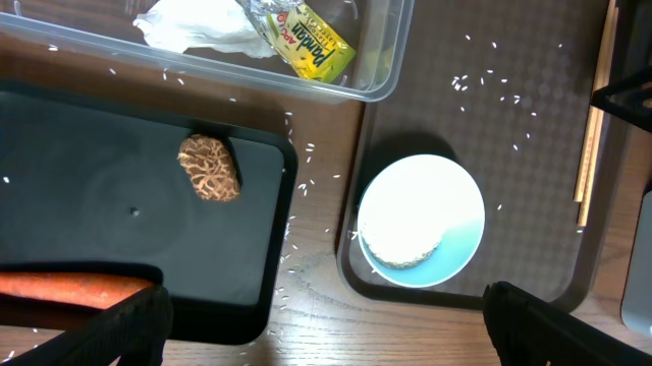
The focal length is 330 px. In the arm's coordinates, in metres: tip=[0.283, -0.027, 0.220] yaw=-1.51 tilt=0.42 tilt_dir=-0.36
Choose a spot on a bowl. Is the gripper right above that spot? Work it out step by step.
Bowl: at (422, 192)
Where the gripper would land: (284, 202)
Gap right in the image: about 0.132 m
Gap up in the image: about 0.009 m
Image right, in the arm's axes = (cos(yaw), sin(yaw)) = (cos(-1.51), sin(-1.51)) = (0.061, -0.998)
Image up, in the arm's axes = (-sin(yaw), cos(yaw)) = (0.998, 0.061)
Move = gap right * image right + gap up * image up = 0.132 * (0.061, -0.998) + 0.009 * (0.998, 0.061) = (0.017, -0.131) m
Goal = tip + move = (0.283, -0.027) + (0.017, -0.131) = (0.300, -0.158) m
Length of the move = sqrt(0.017^2 + (-0.131)^2) = 0.132 m
Lined up (within 0.02 m)? 0.132 >= 0.02, so no
